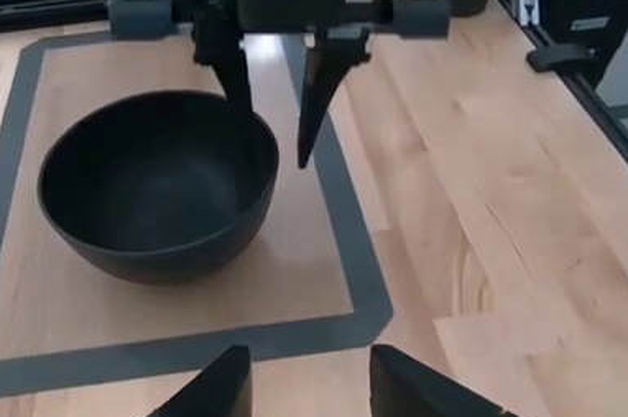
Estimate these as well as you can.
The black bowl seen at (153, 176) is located 299 mm from the end effector's fingertips.
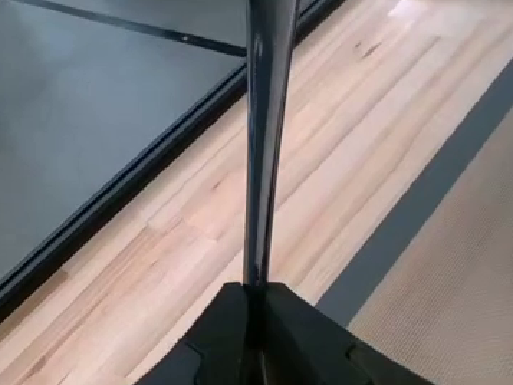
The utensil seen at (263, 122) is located 45 mm from the end effector's fingertips.
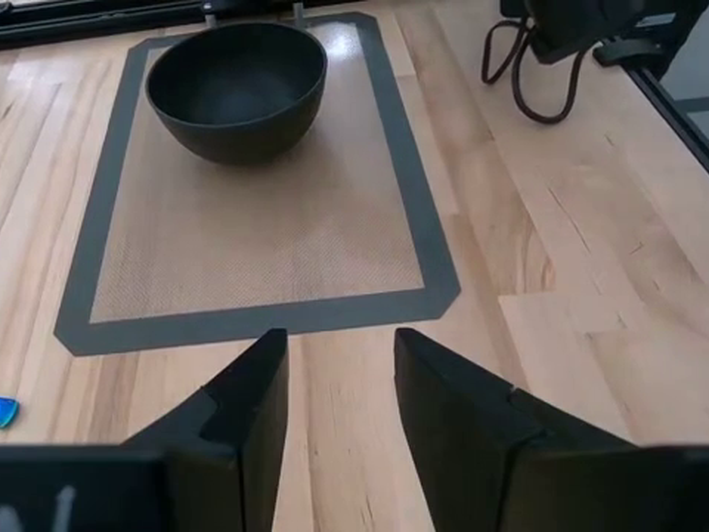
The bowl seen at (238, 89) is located 399 mm from the end effector's fingertips.
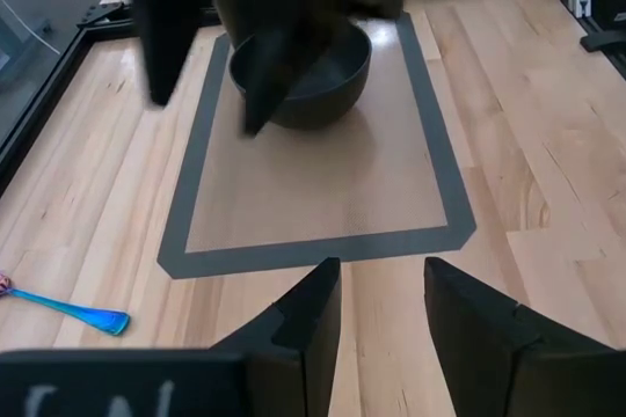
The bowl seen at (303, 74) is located 140 mm from the end effector's fingertips.
